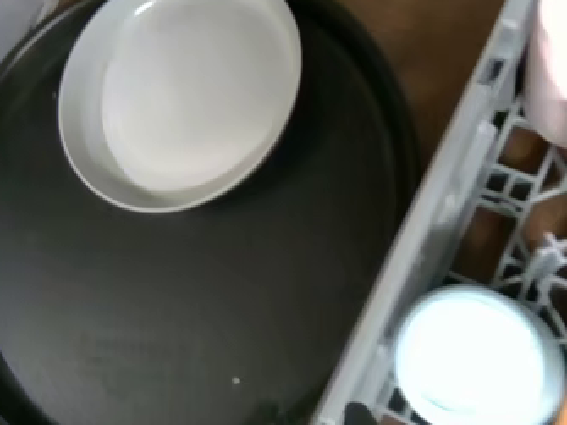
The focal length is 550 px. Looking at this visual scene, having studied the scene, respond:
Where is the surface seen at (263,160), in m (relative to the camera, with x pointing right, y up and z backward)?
(-0.013, 0.035, -0.370)

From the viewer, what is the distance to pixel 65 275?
399 mm

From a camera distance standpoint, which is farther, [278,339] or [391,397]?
[278,339]

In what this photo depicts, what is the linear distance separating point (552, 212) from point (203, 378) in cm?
23.1

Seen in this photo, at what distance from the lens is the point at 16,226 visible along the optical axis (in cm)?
42.3

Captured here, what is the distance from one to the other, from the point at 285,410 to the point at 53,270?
200 millimetres

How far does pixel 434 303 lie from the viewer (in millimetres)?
219

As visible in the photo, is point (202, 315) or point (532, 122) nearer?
point (532, 122)

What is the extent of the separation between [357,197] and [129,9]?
0.762 feet

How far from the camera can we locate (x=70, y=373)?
377 millimetres

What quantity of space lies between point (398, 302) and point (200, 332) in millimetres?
164

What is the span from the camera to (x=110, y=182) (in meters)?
0.393

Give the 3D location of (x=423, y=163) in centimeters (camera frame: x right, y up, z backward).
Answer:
(8.7, 3.0, -33.8)

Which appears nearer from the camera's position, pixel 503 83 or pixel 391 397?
pixel 503 83

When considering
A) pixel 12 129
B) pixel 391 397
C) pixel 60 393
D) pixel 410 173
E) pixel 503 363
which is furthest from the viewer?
pixel 12 129

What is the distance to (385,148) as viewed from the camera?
0.345 meters

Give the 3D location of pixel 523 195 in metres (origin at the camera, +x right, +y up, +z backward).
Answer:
(0.137, 0.010, -0.305)

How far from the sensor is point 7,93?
448 mm

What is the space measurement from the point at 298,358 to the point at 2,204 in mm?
265

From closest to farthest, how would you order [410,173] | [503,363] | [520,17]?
[503,363] → [520,17] → [410,173]

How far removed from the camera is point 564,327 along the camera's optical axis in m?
0.276

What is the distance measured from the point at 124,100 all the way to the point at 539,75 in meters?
0.287

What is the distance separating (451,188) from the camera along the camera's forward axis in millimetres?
243
